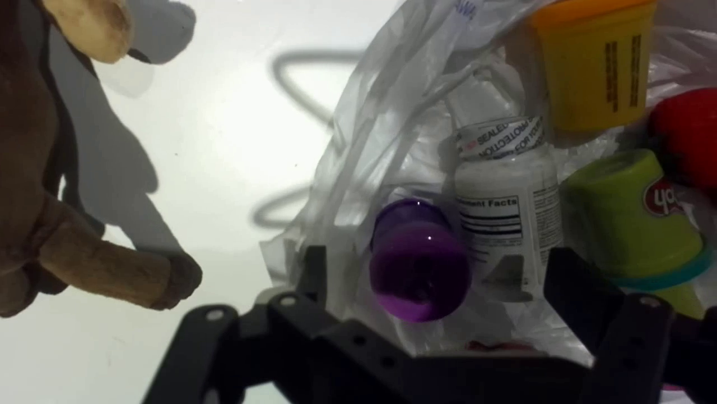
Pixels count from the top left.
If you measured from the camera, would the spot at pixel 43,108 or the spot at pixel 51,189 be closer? the spot at pixel 43,108
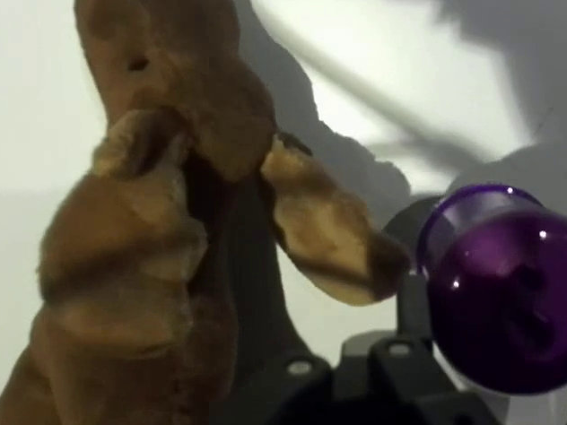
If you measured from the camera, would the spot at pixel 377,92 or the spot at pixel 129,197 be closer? the spot at pixel 129,197
